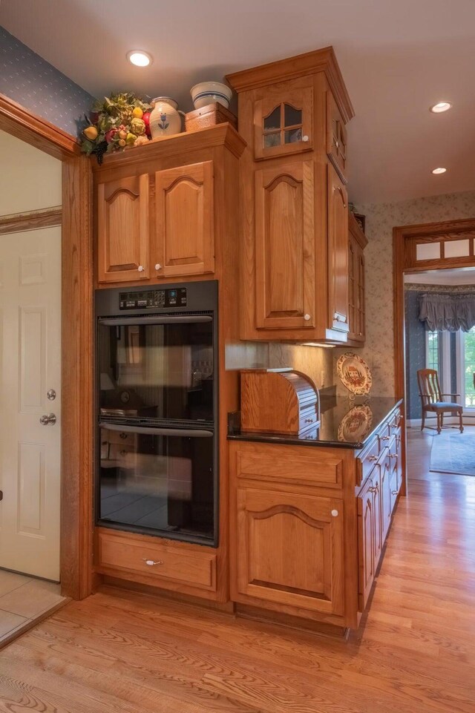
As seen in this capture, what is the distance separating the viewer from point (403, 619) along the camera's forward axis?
2.10 metres

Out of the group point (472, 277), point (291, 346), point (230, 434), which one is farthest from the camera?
point (472, 277)

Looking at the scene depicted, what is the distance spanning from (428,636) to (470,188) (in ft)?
11.4

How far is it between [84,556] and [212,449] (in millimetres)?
934

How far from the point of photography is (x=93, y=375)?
7.73ft

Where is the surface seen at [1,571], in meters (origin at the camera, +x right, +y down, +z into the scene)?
(-1.41, 1.28, 2.57)

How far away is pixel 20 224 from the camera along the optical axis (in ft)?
8.37

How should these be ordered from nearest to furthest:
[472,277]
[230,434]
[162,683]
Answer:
[162,683], [230,434], [472,277]

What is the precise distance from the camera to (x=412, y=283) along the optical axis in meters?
7.93

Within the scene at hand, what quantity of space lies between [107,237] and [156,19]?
3.30 feet

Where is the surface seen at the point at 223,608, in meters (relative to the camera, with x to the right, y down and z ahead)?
(-0.07, 1.24, 2.14)

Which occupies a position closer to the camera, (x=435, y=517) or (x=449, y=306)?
(x=435, y=517)

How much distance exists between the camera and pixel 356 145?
117 inches

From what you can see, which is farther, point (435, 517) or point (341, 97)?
point (435, 517)

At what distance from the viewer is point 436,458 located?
5.48 metres

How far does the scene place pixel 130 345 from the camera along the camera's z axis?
229 cm

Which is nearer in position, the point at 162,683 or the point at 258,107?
the point at 162,683

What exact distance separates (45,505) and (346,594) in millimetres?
1692

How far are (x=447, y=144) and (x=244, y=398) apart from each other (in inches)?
92.1

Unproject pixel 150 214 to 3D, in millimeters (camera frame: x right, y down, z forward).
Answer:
(-451, -736, 2232)

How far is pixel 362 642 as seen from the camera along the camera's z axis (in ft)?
6.33

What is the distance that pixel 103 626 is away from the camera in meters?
2.03

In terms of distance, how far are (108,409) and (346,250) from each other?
160cm
